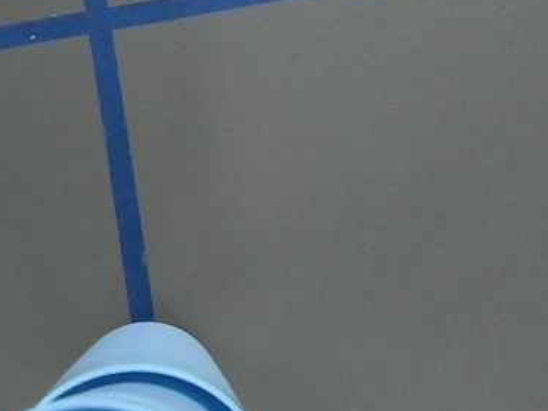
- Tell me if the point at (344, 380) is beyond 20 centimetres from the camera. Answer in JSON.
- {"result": true}
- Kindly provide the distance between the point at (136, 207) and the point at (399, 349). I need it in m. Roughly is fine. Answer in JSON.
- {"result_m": 0.12}
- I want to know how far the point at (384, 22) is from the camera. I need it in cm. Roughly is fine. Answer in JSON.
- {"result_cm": 29}
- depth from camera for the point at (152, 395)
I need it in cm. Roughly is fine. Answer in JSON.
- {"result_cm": 21}
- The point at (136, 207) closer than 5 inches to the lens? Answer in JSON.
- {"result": false}
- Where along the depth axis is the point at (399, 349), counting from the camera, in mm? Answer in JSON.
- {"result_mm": 283}
